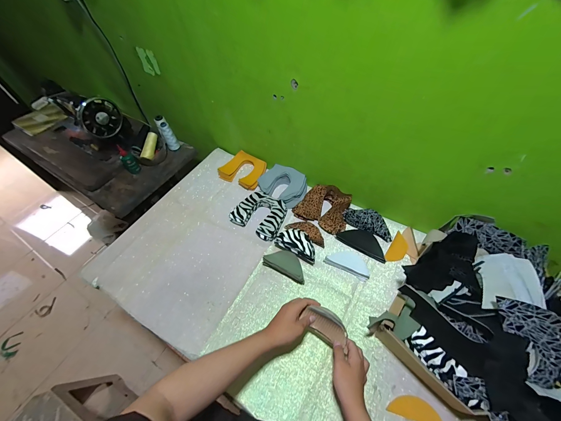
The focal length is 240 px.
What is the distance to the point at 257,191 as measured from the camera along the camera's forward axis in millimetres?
818

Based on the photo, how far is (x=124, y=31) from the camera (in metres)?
0.786

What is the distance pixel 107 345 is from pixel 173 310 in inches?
39.04

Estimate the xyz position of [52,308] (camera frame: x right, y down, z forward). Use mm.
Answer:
(-1250, 534, 1326)

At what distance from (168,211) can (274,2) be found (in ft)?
2.086

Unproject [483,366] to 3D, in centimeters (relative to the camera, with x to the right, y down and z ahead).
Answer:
(34.2, 26.3, 41.1)

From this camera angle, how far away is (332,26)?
458mm

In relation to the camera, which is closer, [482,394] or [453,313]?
[482,394]

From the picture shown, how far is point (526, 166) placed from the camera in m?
0.444

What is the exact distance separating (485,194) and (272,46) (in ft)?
1.865

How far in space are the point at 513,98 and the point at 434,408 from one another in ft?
1.901

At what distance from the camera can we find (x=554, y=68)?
34.3 centimetres

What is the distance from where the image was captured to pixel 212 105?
2.682ft

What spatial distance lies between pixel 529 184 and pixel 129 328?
1.670 metres

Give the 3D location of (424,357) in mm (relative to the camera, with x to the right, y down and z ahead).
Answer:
(276, 283, 466)

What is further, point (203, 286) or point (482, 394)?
point (203, 286)

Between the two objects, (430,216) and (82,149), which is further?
(82,149)

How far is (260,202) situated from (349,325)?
42.9 centimetres

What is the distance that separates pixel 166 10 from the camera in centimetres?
64.6

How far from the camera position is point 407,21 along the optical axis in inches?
15.68

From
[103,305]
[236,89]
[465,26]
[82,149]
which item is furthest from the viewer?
[103,305]

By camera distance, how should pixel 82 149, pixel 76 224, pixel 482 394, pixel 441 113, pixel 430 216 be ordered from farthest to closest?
pixel 76 224 → pixel 82 149 → pixel 430 216 → pixel 441 113 → pixel 482 394

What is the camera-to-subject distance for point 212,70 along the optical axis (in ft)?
2.312
